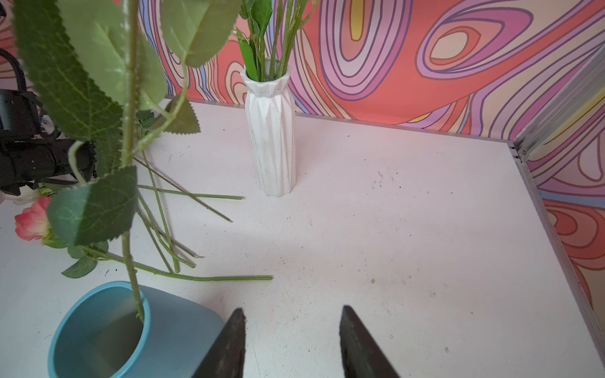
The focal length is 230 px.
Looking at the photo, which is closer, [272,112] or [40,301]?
[272,112]

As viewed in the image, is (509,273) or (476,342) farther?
(509,273)

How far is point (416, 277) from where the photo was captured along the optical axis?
413mm

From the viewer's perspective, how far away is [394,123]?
653 millimetres

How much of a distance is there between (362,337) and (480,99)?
674mm

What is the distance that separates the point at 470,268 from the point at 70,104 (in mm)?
540

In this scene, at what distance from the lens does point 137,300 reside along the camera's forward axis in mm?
181

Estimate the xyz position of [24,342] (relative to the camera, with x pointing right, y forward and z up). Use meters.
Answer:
(-0.436, 0.342, -0.224)

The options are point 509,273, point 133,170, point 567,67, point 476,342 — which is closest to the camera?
point 133,170

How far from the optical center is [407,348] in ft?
1.165

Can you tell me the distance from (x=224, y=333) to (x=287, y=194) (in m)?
0.431

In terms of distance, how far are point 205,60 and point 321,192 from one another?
40.6 cm

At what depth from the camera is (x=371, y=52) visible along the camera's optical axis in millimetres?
542

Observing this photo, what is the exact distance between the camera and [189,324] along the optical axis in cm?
23.7

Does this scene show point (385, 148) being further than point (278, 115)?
Yes

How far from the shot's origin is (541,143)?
555mm

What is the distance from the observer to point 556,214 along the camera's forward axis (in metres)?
0.498

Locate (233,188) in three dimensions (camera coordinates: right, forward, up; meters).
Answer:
(-0.155, 0.509, 0.000)

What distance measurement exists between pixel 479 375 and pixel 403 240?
19.7 cm

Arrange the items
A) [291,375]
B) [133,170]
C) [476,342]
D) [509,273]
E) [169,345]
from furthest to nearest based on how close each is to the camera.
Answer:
[509,273], [476,342], [291,375], [169,345], [133,170]

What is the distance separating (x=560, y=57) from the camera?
0.478 m

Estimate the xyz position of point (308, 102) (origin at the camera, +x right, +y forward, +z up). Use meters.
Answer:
(0.016, 0.662, 0.229)

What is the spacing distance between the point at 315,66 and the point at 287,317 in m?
0.531
